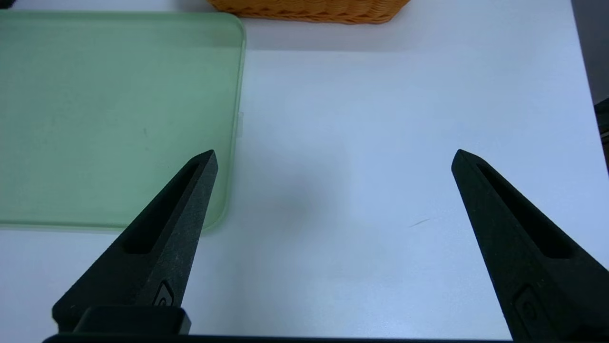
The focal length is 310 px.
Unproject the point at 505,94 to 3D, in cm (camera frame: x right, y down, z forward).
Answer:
(22.8, -9.1, 35.1)

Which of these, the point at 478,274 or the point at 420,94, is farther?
the point at 420,94

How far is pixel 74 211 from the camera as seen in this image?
1.077ft

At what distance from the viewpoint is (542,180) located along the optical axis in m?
0.324

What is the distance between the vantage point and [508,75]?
357 mm

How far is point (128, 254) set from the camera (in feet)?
0.233

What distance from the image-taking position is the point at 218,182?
0.333 metres

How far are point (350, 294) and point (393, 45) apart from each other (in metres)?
0.289

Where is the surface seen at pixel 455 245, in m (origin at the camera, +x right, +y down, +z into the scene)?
(0.149, 0.072, 0.310)

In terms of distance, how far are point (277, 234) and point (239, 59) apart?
21.3cm

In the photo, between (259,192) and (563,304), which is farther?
(259,192)

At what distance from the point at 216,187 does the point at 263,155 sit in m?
0.062

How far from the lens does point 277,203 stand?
32.6 centimetres

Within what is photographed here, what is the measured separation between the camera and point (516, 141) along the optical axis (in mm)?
336

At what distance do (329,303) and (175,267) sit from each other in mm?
249

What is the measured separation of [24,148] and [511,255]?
0.463m

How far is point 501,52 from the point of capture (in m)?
0.366

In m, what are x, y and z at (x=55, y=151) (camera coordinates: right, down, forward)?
(-0.285, -0.025, 0.346)

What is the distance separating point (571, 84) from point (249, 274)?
0.418 meters

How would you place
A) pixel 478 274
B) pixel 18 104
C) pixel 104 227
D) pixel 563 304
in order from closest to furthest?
pixel 563 304 < pixel 478 274 < pixel 104 227 < pixel 18 104

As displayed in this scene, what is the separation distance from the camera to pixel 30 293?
1.016 feet

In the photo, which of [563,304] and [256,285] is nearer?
[563,304]

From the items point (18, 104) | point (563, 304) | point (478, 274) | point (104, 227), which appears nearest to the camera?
point (563, 304)
